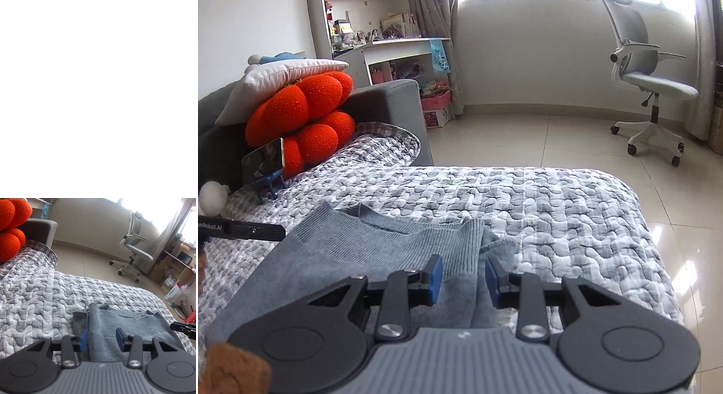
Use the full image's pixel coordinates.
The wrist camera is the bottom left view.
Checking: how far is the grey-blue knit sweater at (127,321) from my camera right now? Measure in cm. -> Somewhere near 23.7 cm.
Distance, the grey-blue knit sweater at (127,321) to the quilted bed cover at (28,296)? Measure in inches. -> I get 8.7 in.
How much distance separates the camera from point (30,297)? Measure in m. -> 0.204 m from the camera.
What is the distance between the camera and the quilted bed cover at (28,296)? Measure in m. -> About 0.204 m.
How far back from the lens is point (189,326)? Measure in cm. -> It's roughly 22.1 cm from the lens.
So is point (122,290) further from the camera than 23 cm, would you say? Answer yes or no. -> Yes.
